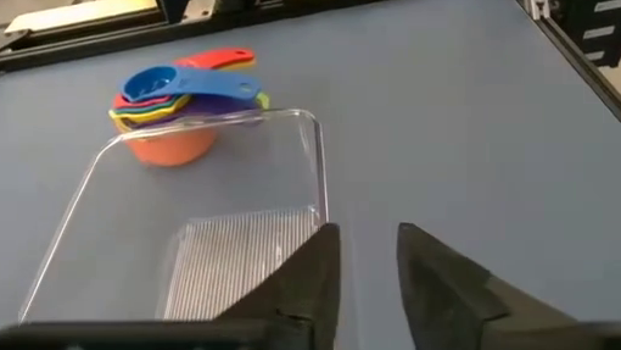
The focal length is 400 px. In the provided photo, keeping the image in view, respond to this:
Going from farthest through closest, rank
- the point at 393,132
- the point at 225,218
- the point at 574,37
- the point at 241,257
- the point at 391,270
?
the point at 574,37, the point at 393,132, the point at 225,218, the point at 241,257, the point at 391,270

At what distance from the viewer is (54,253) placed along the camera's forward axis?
0.354 meters

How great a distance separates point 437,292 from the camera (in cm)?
7.3

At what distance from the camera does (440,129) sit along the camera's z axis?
1.190 ft

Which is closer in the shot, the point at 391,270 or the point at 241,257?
the point at 391,270

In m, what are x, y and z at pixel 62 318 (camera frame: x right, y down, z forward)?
(-0.188, 0.109, 0.310)

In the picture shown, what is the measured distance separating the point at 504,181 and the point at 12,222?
449 mm

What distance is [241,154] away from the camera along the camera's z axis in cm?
38.9

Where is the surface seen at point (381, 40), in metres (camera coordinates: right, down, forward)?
(0.086, -0.161, 0.469)

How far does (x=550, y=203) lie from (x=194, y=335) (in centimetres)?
32.6

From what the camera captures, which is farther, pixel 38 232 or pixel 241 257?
pixel 38 232

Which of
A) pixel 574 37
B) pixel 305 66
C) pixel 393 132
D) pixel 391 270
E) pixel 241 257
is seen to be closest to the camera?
pixel 391 270

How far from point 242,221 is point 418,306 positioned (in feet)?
0.863

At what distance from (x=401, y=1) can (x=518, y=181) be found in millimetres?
316

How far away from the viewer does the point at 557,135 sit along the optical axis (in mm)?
334

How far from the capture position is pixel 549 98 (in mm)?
363

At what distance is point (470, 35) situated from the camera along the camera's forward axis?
445mm

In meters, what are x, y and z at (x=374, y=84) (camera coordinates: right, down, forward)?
(0.069, -0.097, 0.421)

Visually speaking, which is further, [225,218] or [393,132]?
[393,132]

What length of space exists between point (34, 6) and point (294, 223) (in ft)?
11.431

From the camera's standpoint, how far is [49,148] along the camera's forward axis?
1.476 ft

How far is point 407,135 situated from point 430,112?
0.038 meters

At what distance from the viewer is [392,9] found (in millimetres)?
510
